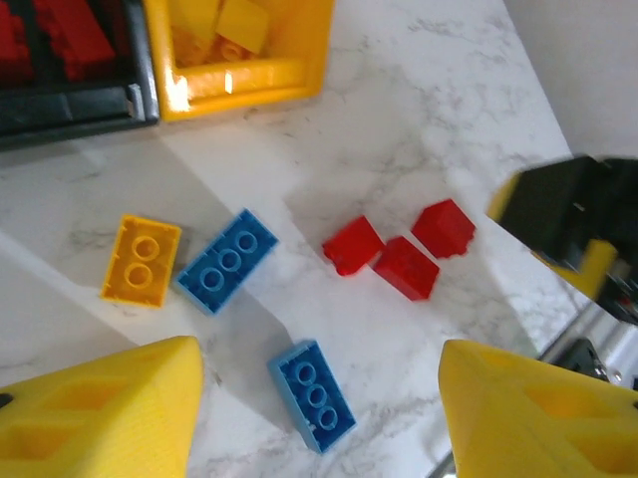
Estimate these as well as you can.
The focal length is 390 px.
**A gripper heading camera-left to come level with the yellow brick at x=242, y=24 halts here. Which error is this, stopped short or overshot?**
Stopped short.

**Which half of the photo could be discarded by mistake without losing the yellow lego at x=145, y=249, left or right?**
Right.

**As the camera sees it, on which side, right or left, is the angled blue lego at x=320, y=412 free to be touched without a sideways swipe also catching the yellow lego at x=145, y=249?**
Right.

